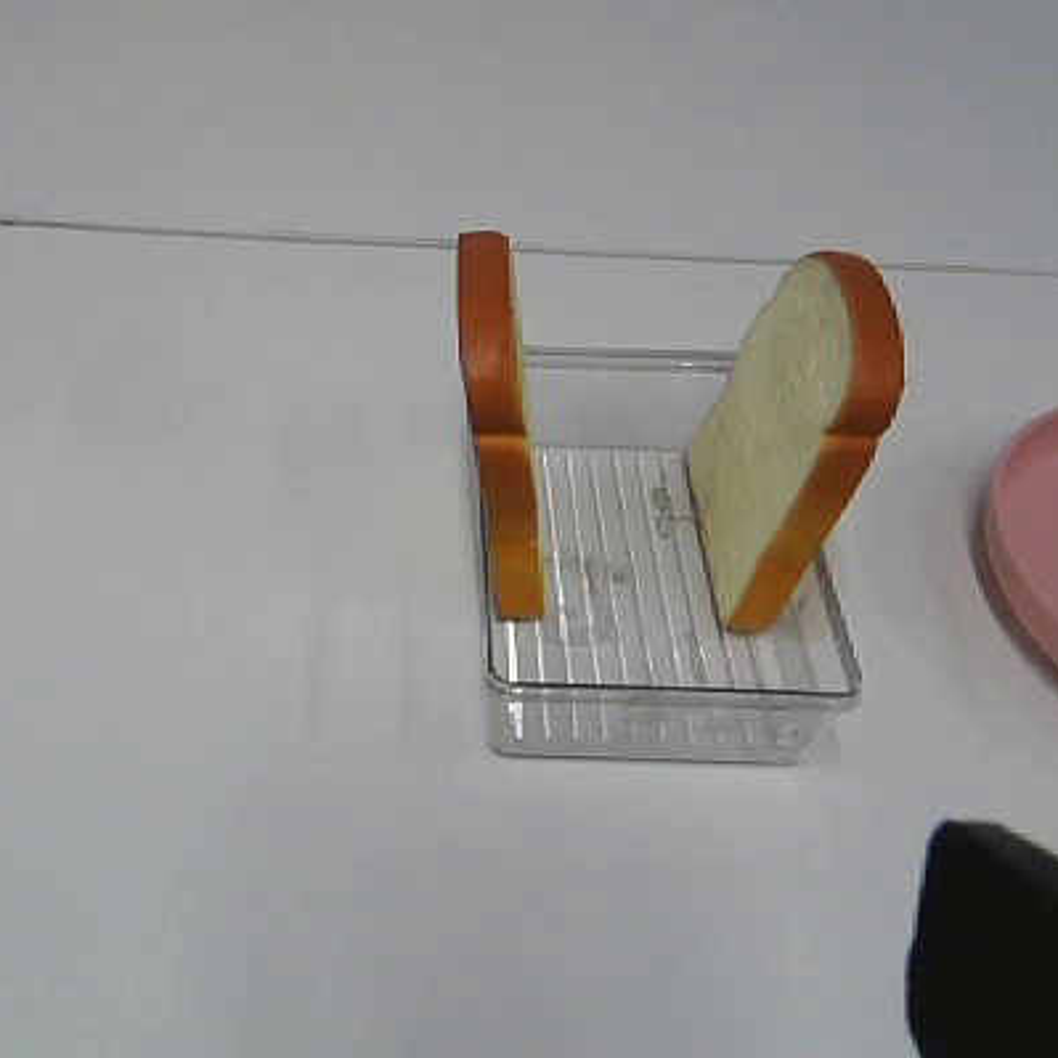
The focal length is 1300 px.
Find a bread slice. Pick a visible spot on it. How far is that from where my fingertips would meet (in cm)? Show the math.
Where the fingertips would meet: at (388, 922), depth ~ 12.1 cm
Bread slice: at (780, 452), depth ~ 49.7 cm
Ahead = object depth - fingertip depth = 49.7 - 12.1 = 37.6 cm
Right of the fingertips ~ 14.8 cm
Down from the fingertips ~ -8.0 cm
Distance = sqrt(ahead**2 + right**2 + down**2) = sqrt(37.6**2 + 14.8**2 + (-8.0)**2) = 41.2 cm
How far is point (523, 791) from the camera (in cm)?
48.3
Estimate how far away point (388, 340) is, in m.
0.658
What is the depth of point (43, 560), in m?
0.547
